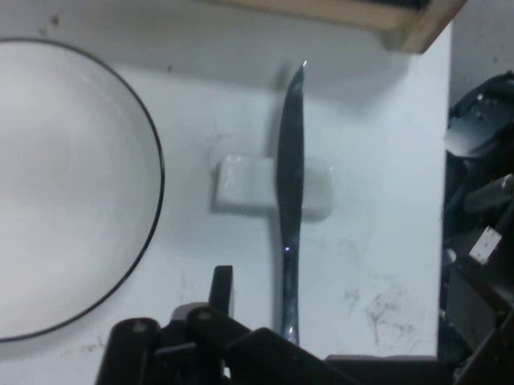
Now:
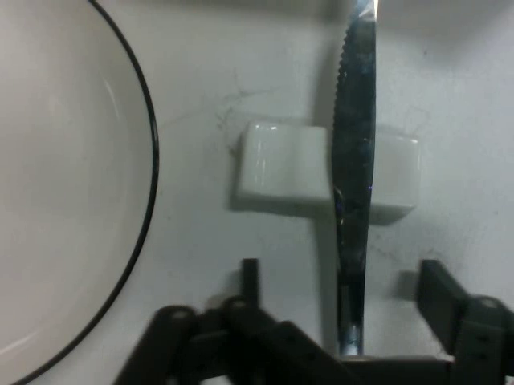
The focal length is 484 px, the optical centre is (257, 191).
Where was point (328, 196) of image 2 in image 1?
[275, 205]
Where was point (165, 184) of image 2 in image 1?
[167, 197]
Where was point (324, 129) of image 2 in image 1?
[273, 159]
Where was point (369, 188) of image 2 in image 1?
[300, 201]
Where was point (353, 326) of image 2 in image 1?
[292, 289]
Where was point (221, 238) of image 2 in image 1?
[205, 233]
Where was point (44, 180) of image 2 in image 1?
[85, 195]
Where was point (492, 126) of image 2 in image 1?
[385, 157]
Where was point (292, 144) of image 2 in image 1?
[252, 170]
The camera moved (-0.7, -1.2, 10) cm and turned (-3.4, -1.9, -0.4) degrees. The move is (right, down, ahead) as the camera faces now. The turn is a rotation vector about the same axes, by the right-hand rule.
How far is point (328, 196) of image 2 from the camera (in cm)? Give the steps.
In image 1: (275, 205)
Lens distortion: small
Without the rotation = (275, 205) rotated by (3.4, 1.9, 0.4) degrees = (291, 176)
Disparity in x = 291 - 328 = -37 px
Pixels from centre = 291 - 257 = 34 px
Depth = (focal length * move right - pixels from centre * move ahead) / disparity = (484 * (-0.7) - 34 * 10) / (-37) = (-338.8 - 340) / (-37) = -678.8 / (-37) = 18.3 cm
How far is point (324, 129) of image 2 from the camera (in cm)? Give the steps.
In image 1: (273, 159)
Lens distortion: small
Without the rotation = (273, 159) rotated by (3.4, 1.9, 0.4) degrees = (290, 130)
Disparity in x = 290 - 324 = -34 px
Pixels from centre = 290 - 257 = 33 px
Depth = (focal length * move right - pixels from centre * move ahead) / disparity = (484 * (-0.7) - 33 * 10) / (-34) = (-338.8 - 330) / (-34) = -668.8 / (-34) = 19.7 cm
